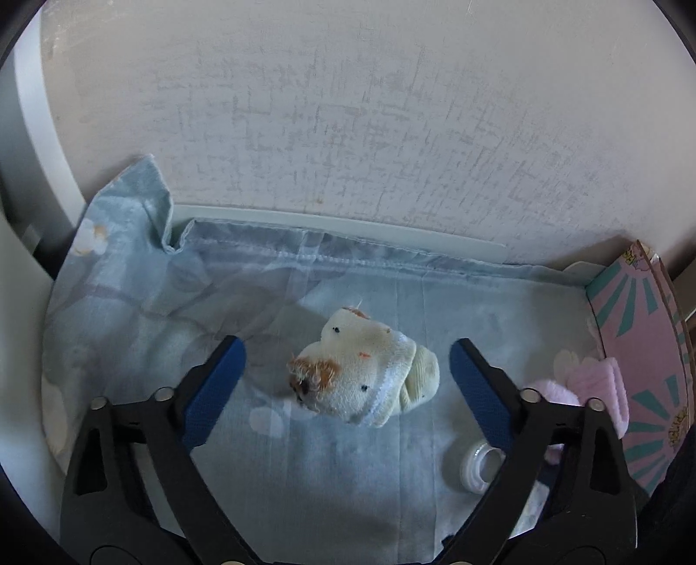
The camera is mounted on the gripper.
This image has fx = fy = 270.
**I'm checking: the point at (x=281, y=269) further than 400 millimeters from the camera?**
no

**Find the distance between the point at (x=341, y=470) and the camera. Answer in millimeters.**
Looks like 131 millimeters.

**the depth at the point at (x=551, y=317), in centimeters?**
I'd estimate 23.8 centimeters.

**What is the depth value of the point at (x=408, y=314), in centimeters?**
20.3 centimeters.

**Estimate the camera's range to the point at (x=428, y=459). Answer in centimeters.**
Close to 14.4 centimeters.

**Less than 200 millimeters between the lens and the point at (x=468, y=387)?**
yes

